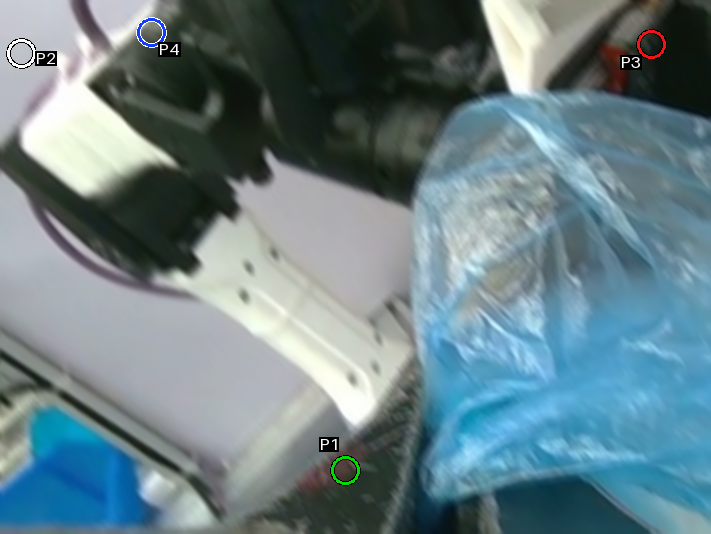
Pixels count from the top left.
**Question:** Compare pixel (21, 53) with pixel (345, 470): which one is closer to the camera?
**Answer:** pixel (345, 470)

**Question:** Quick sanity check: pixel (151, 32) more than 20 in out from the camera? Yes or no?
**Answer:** no

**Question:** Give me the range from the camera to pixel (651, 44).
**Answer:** 11 in

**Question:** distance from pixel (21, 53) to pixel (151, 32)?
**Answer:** 20 in

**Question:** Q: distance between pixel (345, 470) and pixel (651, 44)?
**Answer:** 9 in

